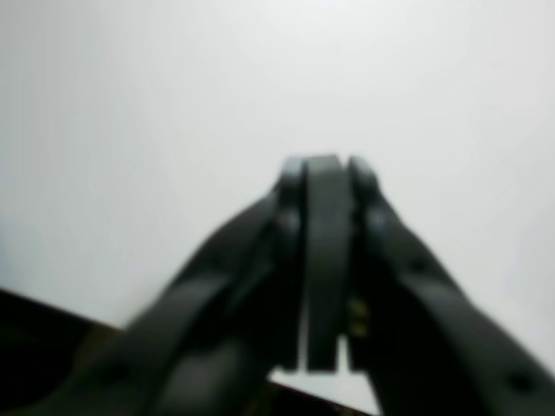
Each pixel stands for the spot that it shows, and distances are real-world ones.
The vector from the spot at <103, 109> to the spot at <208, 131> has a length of 3.8 cm.
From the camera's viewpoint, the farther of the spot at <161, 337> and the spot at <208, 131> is the spot at <208, 131>.
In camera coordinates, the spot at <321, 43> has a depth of 20.0 cm.
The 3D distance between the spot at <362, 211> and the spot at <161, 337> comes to 4.6 cm.
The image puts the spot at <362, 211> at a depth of 9.9 cm.
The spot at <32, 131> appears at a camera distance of 18.9 cm.
